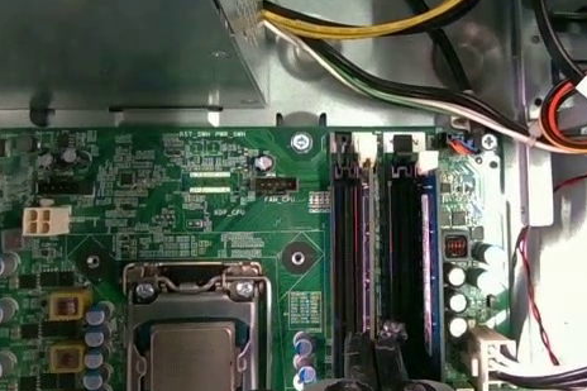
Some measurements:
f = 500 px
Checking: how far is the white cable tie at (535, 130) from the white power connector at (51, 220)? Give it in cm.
17.8 cm
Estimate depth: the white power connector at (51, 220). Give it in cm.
17.9 cm
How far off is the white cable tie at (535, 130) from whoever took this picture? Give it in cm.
18.3 cm
